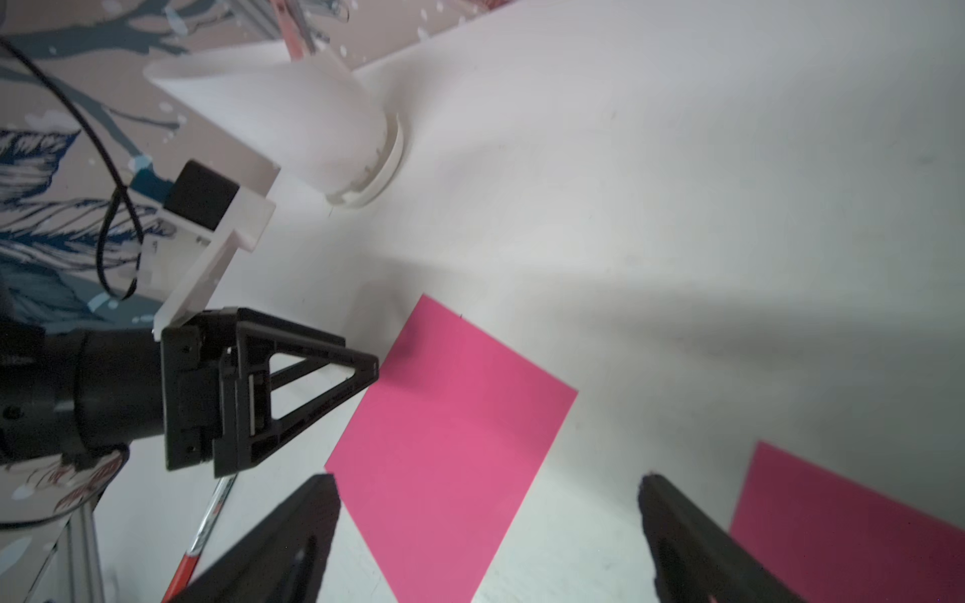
<question>Project the fingertip-to-pink paper at (433,463) vector onto the approach axis: how long is it? In m, please.</question>
<answer>about 0.082 m</answer>
<question>Looking at the image, is the pink paper at (433,463) situated on the gripper's left or right?</question>
<answer>left</answer>
